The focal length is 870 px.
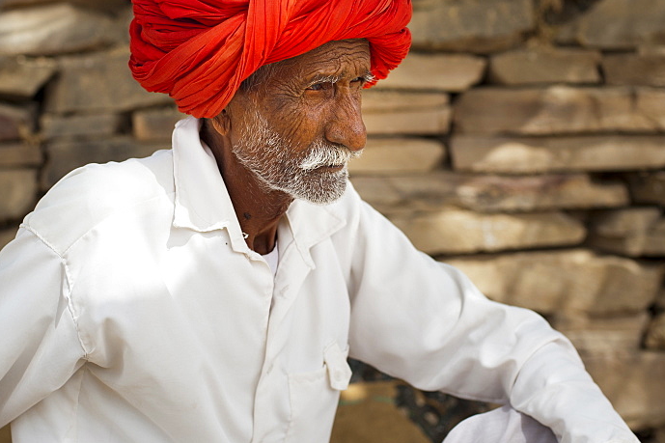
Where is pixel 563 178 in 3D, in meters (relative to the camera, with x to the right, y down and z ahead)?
(0.89, -0.17, 3.36)

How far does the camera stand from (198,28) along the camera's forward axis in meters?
1.72

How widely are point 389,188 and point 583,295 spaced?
2.88 ft

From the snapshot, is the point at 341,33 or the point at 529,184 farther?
the point at 529,184

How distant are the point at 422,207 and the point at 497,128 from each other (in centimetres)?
42

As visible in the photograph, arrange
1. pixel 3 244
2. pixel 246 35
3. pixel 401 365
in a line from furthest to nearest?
1. pixel 3 244
2. pixel 401 365
3. pixel 246 35

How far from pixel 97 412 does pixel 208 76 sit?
2.30 ft

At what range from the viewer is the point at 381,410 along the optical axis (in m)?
2.85

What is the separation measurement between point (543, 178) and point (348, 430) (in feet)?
4.15

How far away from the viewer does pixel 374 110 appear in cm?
325

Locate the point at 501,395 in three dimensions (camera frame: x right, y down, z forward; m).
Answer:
(0.40, 0.41, 2.05)

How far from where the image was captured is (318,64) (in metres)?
1.78

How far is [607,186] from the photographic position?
133 inches

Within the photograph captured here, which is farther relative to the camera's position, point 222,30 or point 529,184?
point 529,184

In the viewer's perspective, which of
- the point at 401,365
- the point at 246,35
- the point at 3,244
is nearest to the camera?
the point at 246,35

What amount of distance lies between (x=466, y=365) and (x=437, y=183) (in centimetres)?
136

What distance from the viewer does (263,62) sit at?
173 cm

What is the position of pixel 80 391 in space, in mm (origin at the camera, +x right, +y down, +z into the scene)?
(-492, 331, 1703)

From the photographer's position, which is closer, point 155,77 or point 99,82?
point 155,77

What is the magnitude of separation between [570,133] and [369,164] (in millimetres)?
794

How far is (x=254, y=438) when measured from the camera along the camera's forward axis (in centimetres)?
186

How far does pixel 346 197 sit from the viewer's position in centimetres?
206

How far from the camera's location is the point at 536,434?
6.15ft
